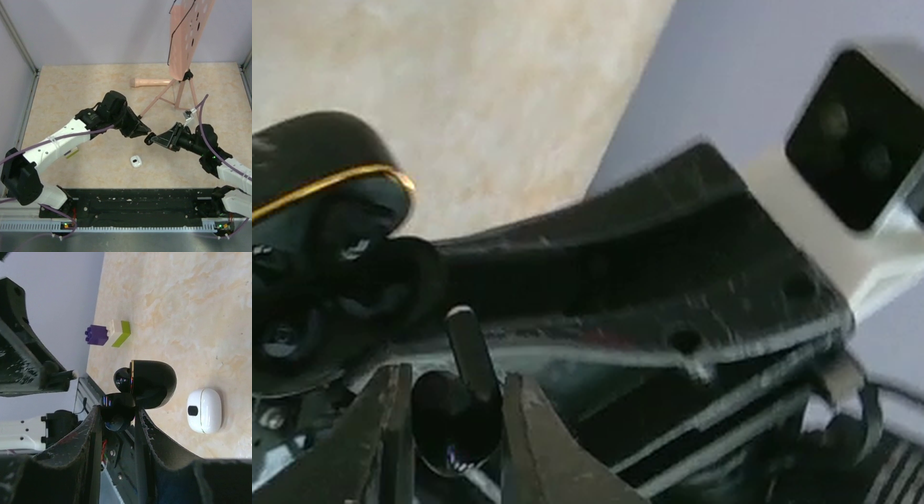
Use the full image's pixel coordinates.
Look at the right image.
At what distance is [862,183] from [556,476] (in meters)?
0.171

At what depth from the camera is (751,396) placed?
21.9cm

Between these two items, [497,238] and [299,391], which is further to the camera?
[497,238]

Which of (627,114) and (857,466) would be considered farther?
(627,114)

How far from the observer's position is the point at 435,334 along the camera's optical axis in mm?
176

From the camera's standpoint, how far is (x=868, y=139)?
24.0 cm

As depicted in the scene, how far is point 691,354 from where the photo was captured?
8.00 inches

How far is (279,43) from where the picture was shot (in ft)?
1.088

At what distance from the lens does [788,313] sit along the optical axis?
21.3cm

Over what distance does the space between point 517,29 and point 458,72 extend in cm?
5.1

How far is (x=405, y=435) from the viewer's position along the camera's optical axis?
0.128m

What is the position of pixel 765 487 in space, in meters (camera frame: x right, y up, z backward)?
(0.058, -0.080, -0.292)

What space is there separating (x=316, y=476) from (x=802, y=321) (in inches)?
5.73

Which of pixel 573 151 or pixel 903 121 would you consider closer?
pixel 903 121

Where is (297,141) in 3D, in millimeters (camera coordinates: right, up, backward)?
(-59, 23, -164)

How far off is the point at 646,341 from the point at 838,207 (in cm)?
8.1

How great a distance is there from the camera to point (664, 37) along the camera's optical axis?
2.434 ft

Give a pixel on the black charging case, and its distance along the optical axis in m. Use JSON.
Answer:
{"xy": [277, 197], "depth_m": 0.156}
